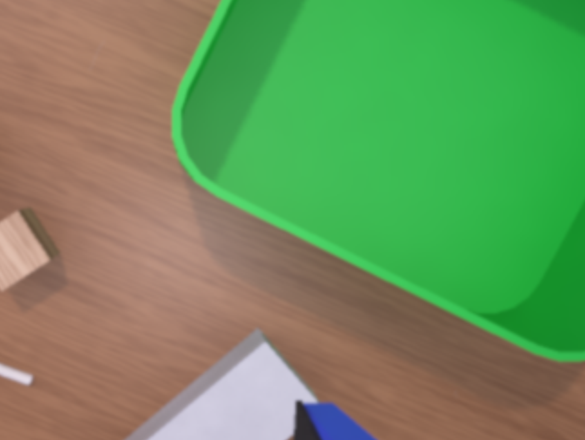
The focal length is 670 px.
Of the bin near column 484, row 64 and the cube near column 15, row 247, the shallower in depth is the cube.
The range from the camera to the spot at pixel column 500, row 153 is 361 mm.
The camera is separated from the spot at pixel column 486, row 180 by 361 mm.
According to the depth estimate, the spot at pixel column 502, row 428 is 376 mm from the camera.
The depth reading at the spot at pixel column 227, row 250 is 344 mm.
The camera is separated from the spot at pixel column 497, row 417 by 375 mm.
